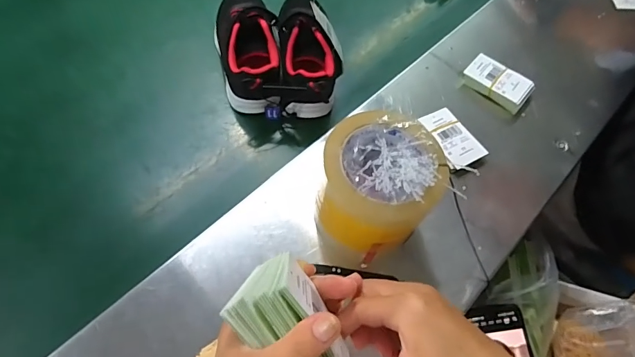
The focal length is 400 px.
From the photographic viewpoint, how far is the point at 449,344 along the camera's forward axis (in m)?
0.233

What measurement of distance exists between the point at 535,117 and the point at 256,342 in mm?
473

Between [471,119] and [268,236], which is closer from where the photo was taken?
[268,236]

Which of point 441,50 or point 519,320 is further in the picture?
point 441,50

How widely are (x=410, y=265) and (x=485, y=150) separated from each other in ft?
0.565

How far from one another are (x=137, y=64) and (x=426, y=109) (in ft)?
1.261

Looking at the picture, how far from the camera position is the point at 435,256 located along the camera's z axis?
423 mm

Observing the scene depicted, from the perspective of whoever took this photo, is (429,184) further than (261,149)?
No

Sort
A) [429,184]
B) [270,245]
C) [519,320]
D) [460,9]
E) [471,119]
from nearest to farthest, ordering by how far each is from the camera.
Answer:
[429,184] < [270,245] < [519,320] < [471,119] < [460,9]

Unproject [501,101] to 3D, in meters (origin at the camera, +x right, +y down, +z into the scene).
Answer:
(0.241, -0.101, 0.524)

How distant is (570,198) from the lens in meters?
0.606

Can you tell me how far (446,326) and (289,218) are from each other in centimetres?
22.3

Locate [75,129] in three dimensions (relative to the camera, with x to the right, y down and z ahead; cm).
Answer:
(-28.5, -5.7, 47.0)

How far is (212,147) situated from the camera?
485 mm

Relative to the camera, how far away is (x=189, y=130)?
1.612 feet

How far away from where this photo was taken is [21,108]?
0.480m

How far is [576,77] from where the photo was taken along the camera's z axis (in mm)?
783

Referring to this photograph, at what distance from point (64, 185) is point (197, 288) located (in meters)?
0.203

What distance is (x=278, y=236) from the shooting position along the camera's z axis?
0.418 metres

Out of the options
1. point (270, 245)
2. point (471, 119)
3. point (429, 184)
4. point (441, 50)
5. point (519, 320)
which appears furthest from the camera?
point (441, 50)

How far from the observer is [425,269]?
42.0cm

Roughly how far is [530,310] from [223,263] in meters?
0.399

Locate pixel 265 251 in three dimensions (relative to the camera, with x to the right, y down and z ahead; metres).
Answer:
(-0.053, 0.073, 0.408)
